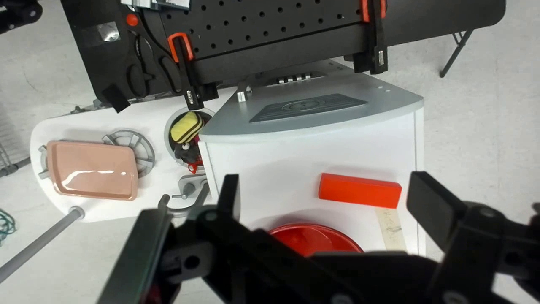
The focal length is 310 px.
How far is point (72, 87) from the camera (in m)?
1.20
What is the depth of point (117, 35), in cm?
45.3
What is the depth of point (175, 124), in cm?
75.9
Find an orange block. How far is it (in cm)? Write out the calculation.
Position in the image: (342, 188)
Opposite edges: (319, 185), (399, 196)
Span in pixels = √((399 − 319)² + (196 − 185)²) = 81 px
Physical span ≈ 9.3 cm
Distance = focal length × physical span ÷ span in pixels = 310 × 9.3 ÷ 81 = 35.6 cm
